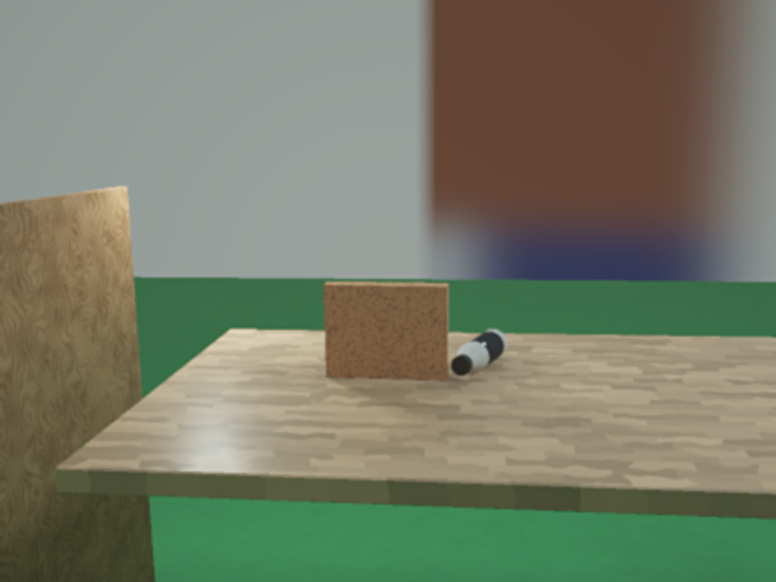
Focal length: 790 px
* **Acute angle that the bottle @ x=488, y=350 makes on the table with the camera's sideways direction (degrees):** 63
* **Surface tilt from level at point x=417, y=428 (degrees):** 0
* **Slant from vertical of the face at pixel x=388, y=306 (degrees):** 0
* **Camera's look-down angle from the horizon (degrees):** 11
